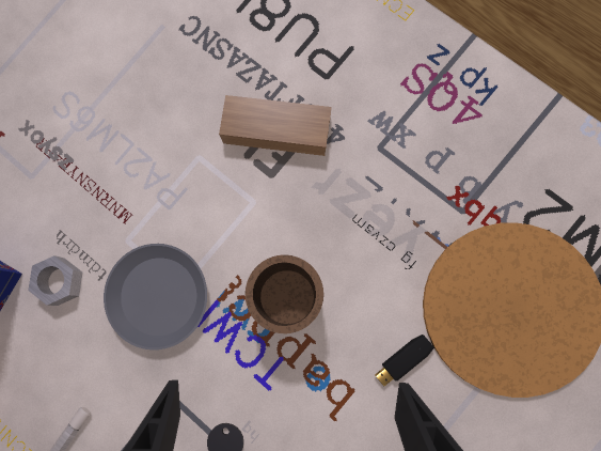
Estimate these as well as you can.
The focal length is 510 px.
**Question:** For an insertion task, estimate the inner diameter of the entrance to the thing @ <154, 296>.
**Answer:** about 0.060 metres

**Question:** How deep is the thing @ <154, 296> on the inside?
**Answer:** about 0.007 metres

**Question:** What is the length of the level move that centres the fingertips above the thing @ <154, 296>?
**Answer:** about 0.092 metres

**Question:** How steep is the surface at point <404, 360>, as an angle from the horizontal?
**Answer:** about 1°

